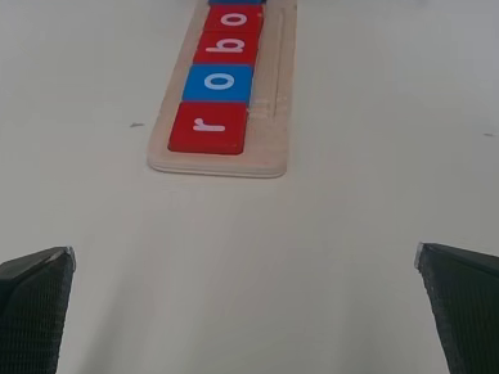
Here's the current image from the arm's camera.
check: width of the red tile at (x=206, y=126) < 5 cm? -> yes
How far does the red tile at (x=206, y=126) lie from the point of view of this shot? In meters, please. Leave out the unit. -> 0.235
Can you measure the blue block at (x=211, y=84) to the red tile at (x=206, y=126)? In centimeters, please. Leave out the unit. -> 3.3
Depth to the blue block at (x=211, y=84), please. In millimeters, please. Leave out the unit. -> 256
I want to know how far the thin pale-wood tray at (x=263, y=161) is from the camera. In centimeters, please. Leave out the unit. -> 22.1
